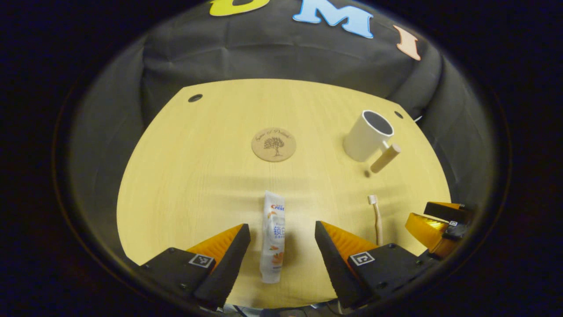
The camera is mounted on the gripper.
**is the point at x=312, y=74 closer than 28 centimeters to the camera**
no

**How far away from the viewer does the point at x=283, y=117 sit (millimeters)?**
353 millimeters

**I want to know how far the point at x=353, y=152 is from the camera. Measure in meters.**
0.282 meters

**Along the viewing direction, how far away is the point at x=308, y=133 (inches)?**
12.9 inches

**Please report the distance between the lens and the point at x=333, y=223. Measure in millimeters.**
206 millimeters

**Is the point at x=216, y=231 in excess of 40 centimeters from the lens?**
no

